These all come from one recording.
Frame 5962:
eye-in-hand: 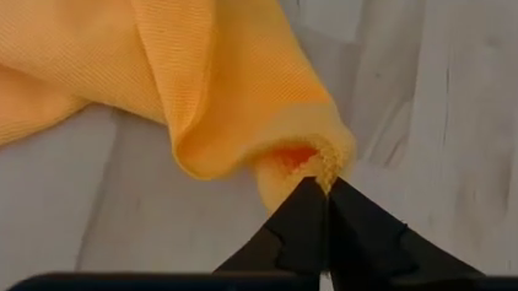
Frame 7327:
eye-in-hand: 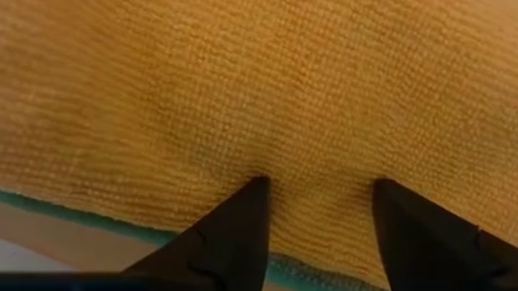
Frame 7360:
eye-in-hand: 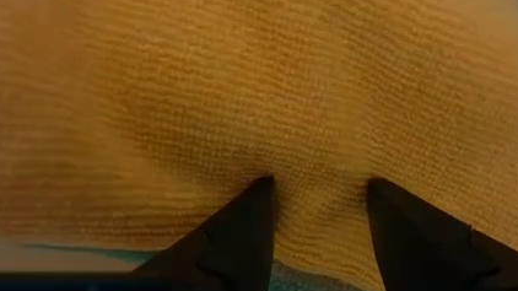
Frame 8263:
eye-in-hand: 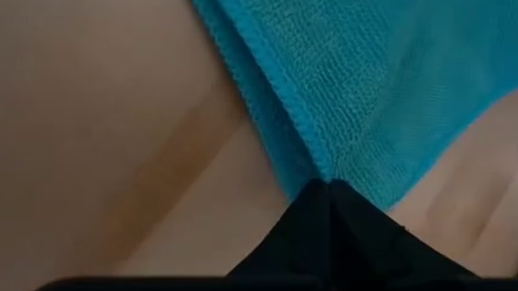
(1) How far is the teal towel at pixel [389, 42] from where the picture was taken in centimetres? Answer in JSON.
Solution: {"value_cm": 12.5}
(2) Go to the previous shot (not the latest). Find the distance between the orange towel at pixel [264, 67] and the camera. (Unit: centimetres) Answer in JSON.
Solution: {"value_cm": 10.2}
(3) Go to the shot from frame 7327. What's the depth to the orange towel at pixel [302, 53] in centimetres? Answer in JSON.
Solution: {"value_cm": 10.3}
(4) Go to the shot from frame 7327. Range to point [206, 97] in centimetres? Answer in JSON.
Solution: {"value_cm": 10.2}
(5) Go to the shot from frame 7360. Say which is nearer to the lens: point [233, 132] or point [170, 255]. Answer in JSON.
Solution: {"value": "point [170, 255]"}
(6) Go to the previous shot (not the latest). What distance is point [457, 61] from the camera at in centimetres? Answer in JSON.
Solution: {"value_cm": 10.3}
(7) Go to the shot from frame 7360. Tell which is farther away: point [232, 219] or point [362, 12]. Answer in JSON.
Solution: {"value": "point [362, 12]"}
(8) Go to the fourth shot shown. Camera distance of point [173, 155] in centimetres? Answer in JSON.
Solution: {"value_cm": 9.9}
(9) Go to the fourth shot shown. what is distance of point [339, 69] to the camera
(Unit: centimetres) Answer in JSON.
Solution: {"value_cm": 11.7}
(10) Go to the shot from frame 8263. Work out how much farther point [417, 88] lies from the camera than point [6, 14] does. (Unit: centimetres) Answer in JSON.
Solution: {"value_cm": 6.2}
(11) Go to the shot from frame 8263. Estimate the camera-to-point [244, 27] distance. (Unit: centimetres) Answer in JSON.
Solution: {"value_cm": 9.9}
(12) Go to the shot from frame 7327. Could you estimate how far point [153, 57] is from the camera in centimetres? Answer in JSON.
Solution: {"value_cm": 10.3}
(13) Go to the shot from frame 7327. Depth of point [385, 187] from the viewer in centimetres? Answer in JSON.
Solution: {"value_cm": 9.7}
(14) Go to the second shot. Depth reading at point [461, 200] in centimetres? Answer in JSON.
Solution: {"value_cm": 10.8}
